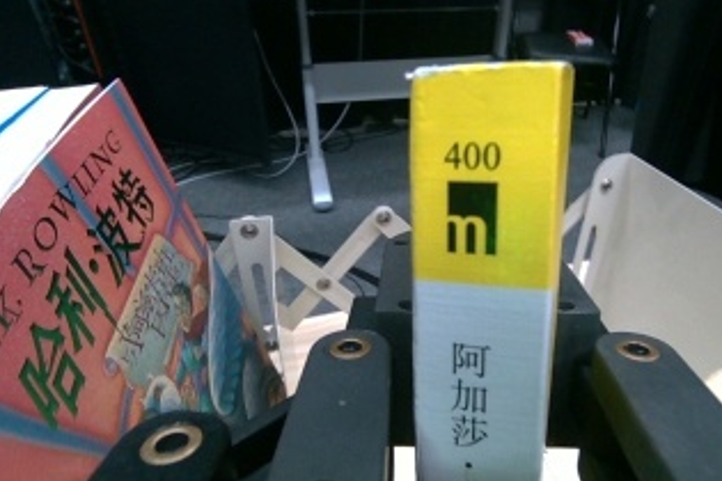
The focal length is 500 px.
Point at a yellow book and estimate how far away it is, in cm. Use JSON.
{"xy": [489, 108], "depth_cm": 5.6}
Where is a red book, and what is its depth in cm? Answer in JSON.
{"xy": [97, 335], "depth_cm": 15.2}
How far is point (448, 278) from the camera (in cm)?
6.3
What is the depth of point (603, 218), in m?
0.345
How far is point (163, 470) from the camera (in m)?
0.054
